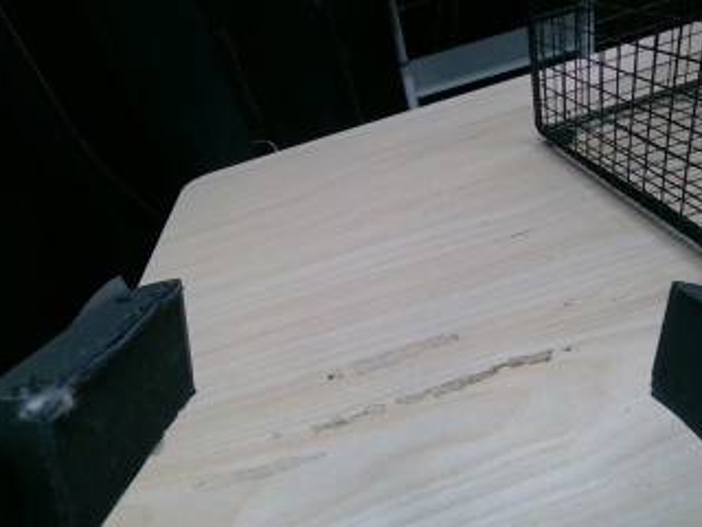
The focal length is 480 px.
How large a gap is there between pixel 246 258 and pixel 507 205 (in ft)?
0.553

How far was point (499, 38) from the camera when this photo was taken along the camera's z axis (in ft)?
3.790

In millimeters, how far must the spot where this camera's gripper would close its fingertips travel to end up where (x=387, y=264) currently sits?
150

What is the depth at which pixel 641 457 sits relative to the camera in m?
0.136

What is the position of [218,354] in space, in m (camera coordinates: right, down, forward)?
(-0.066, 0.045, 0.241)

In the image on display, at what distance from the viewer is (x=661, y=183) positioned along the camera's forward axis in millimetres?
245

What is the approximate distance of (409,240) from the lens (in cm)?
27.6

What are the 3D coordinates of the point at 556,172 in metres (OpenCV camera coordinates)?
(0.128, -0.057, 0.289)

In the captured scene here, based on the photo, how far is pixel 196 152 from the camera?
1.101 meters

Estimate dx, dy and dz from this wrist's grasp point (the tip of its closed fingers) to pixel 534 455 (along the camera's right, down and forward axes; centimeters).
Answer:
(4.2, 5.3, 3.4)

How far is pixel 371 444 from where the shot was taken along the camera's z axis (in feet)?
0.557

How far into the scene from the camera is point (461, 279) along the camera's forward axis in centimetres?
23.2

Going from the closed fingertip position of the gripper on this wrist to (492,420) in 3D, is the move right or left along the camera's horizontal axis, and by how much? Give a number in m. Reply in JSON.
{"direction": "right", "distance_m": 0.033}

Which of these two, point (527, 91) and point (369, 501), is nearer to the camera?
point (369, 501)

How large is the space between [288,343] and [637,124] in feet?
0.880

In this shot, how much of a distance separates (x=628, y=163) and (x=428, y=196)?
0.119 meters

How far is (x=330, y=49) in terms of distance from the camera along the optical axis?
3.799ft

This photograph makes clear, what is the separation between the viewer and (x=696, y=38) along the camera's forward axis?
1.346 ft

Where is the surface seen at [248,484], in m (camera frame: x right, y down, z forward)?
(-0.036, 0.079, 0.172)

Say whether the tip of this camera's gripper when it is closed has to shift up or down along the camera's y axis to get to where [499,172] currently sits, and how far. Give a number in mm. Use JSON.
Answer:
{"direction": "up", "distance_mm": 68}

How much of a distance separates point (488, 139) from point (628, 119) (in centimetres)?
9.7

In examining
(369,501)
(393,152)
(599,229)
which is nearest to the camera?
(369,501)

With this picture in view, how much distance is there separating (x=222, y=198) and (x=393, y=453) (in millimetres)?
311

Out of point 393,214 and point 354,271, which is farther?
point 393,214

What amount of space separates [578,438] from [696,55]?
0.387 meters

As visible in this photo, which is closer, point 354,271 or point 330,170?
point 354,271

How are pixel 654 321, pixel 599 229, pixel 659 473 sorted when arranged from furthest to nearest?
pixel 599 229, pixel 654 321, pixel 659 473
